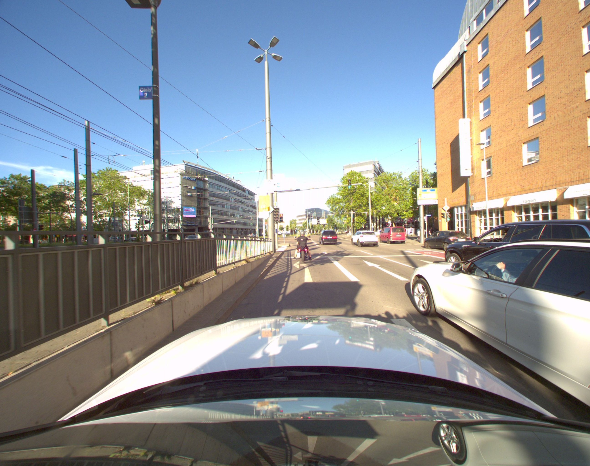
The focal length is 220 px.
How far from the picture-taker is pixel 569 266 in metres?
1.91

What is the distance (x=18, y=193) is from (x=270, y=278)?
220ft

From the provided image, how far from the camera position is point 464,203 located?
77.8 feet

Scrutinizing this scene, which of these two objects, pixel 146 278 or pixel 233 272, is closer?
pixel 146 278

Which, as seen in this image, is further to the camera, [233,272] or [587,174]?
[587,174]

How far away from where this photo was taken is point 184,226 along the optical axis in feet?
234

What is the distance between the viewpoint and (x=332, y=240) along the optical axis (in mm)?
24292

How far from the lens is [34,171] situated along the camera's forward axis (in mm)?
31746

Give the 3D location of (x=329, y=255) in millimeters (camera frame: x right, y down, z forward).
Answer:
(1911, 1477, 13723)

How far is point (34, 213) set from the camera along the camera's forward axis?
31605 mm

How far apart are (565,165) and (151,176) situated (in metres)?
22.9

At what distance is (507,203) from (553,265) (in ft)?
74.7

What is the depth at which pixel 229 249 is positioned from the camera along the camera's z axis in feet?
20.2

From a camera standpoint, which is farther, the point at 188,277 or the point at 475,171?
the point at 475,171

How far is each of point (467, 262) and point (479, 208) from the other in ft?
78.2

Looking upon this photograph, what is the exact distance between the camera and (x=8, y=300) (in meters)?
1.52

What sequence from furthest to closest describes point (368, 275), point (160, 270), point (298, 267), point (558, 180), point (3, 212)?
point (3, 212), point (558, 180), point (298, 267), point (368, 275), point (160, 270)

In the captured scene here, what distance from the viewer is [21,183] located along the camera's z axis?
154 ft

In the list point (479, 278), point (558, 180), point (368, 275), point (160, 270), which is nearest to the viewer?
point (479, 278)

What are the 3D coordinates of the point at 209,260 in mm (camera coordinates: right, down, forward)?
(-1952, 625, 4796)

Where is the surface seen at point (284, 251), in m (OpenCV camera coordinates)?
(-1.13, 1.50, 16.61)

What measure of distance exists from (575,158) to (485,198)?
709 centimetres

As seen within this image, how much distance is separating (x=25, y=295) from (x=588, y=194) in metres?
22.5
